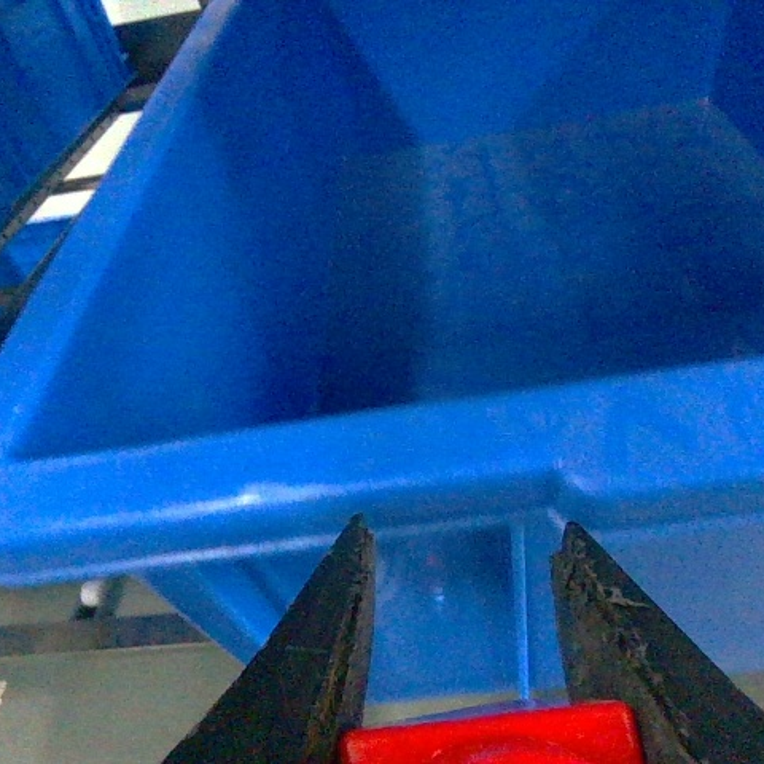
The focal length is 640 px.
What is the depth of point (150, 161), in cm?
20.3
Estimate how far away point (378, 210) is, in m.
0.47
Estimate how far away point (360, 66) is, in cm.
48.8
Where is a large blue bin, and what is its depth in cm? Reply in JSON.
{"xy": [362, 462], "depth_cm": 11.1}
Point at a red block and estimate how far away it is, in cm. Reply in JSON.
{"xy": [489, 734], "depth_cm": 6.7}
